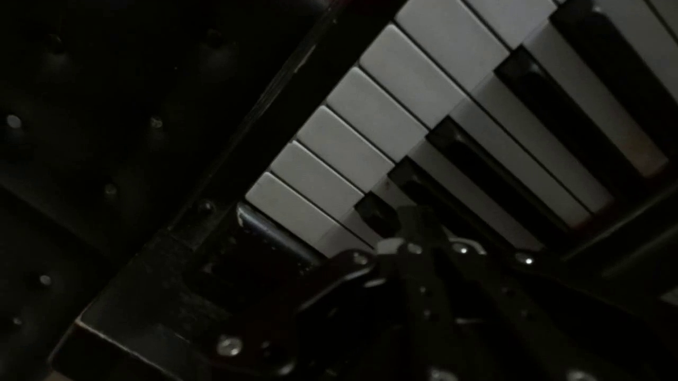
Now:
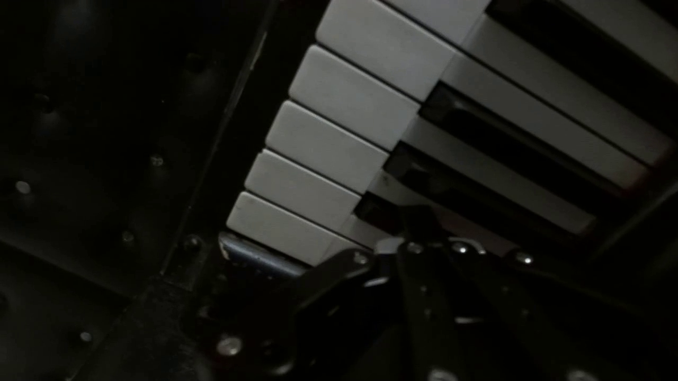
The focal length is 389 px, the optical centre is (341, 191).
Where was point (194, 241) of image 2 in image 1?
[207, 206]
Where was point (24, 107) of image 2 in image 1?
[34, 43]
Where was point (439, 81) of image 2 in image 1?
[447, 116]
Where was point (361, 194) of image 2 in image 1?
[365, 193]
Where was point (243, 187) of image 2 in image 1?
[268, 168]
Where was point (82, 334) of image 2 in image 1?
[42, 277]
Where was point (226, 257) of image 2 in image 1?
[241, 224]
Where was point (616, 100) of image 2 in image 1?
[577, 158]
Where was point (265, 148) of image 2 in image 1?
[294, 140]
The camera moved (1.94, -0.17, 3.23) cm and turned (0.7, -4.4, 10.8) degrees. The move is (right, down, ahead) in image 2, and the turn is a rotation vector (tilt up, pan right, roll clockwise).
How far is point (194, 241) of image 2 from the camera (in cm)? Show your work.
Same point in image 1: (207, 206)
Lens distortion: small
Without the rotation = (207, 206) rotated by (-0.7, 4.4, -10.8) degrees = (245, 232)
Shift in x = 245 - 194 = 51 px
Pixels from centre = 245 - 341 = -96 px
Depth = (focal length * move right - pixels from centre * move ahead) / shift = (389 * 1.94 - (-96) * 3.23) / 51 = (754.66 - (-310.08)) / 51 = 1064.74 / 51 = 20.9 cm
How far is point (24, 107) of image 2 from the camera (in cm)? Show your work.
Same point in image 1: (34, 43)
Lens distortion: small
Without the rotation = (34, 43) rotated by (-0.7, 4.4, -10.8) degrees = (61, 110)
Shift in x = 61 - 24 = 37 px
Pixels from centre = 61 - 341 = -280 px
Depth = (focal length * move right - pixels from centre * move ahead) / shift = (389 * 1.94 - (-280) * 3.23) / 37 = (754.66 - (-904.4)) / 37 = 1659.06 / 37 = 44.8 cm
